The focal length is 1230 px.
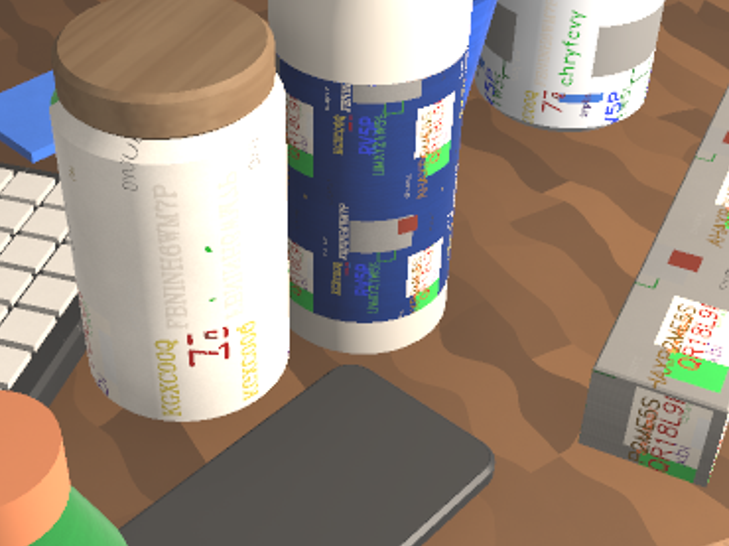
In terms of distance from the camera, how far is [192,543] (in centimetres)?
36.6

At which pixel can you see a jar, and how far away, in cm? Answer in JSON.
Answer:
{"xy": [176, 200], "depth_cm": 34.9}

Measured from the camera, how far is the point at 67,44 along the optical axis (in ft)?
1.153

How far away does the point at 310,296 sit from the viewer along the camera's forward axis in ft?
1.420

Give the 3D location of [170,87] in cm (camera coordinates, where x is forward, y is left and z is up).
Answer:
(33.4, 5.3, 5.1)

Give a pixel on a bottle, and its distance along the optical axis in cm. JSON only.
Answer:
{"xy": [371, 79], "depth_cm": 37.0}

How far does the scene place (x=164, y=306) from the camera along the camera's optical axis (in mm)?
374

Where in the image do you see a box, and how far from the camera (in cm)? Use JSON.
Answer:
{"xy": [704, 288], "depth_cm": 42.0}

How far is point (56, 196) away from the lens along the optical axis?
1.585 ft

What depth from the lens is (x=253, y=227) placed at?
0.370 m

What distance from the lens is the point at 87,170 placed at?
34.9 cm

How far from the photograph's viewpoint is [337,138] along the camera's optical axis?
385 millimetres
